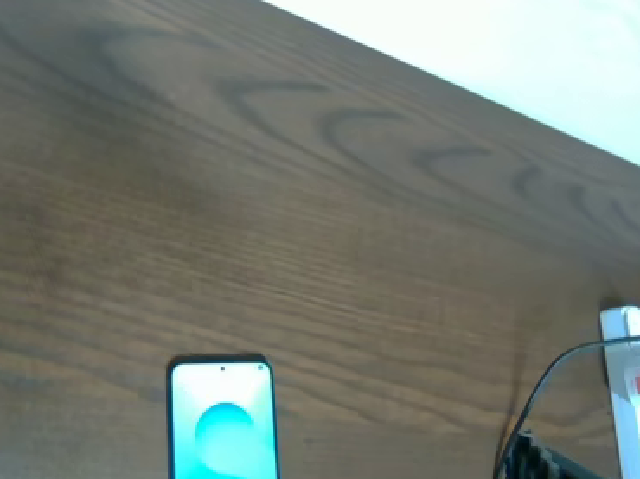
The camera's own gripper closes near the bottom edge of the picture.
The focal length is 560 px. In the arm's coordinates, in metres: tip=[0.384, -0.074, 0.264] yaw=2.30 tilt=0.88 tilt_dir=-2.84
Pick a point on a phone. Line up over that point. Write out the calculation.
Phone: at (222, 431)
Spot straight below the gripper: (38, 465)
Gap right in the picture ≈ 0.111 m
Gap up in the picture ≈ 0.022 m
Picture right, in the arm's axes = (cos(yaw), sin(yaw)) = (cos(2.30), sin(2.30)) = (-0.666, 0.746)
Picture up, in the arm's axes = (-sin(yaw), cos(yaw)) = (-0.746, -0.666)
Move = gap right × picture right + gap up × picture up = 0.111 × (-0.666, 0.746) + 0.022 × (-0.746, -0.666) = (-0.090, 0.068) m
Goal = tip + move = (0.384, -0.074) + (-0.090, 0.068) = (0.294, -0.006) m
Distance to move = √((-0.090)² + 0.068²) = 0.113 m
Lined up to begin with (within 0.02 m)? 0.113 ≥ 0.02, so no
